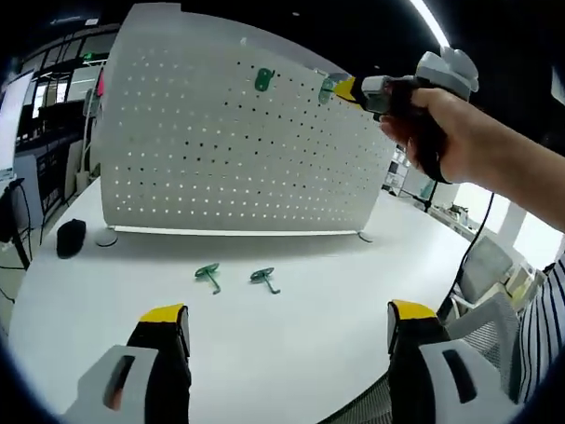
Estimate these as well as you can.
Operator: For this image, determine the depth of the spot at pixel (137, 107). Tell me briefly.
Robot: The spot at pixel (137, 107) sits about 22.2 centimeters away.
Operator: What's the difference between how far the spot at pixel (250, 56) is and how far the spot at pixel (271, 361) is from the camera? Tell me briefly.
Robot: About 7.5 centimeters.
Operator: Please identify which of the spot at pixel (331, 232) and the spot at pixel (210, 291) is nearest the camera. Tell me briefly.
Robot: Pretty sure it's the spot at pixel (210, 291).
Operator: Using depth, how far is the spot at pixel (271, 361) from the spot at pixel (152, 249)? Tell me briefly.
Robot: roughly 26.7 centimeters
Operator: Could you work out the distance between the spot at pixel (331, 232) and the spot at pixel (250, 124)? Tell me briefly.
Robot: Close to 38.3 centimeters.
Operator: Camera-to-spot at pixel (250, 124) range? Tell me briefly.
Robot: Approximately 32.5 centimeters.
